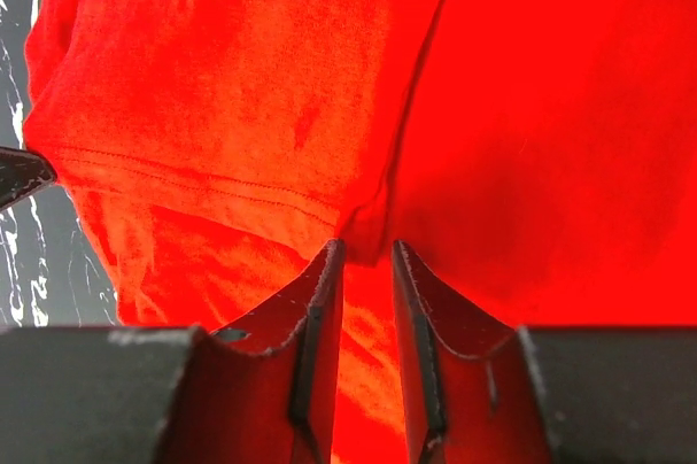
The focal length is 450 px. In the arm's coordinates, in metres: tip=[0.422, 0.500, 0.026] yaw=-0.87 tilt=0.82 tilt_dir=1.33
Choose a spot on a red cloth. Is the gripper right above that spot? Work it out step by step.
Red cloth: pixel (221, 62)
Where the gripper would land: (376, 246)
Error right in the image ≈ -0.067 m
Error up in the image ≈ 0.063 m
Image right, in the arm's axes = (cos(yaw), sin(yaw)) = (cos(-0.87), sin(-0.87)) = (0.645, -0.764)
Image up, in the arm's axes = (-sin(yaw), cos(yaw)) = (0.764, 0.645)
Move = error right * image right + error up * image up = -0.067 * (0.645, -0.764) + 0.063 * (0.764, 0.645) = (0.005, 0.092) m
Goal = tip + move = (0.422, 0.500) + (0.005, 0.092) = (0.427, 0.592) m
Distance to move = sqrt(0.005^2 + 0.092^2) = 0.092 m
Lined up (within 0.02 m)? 0.092 >= 0.02, so no
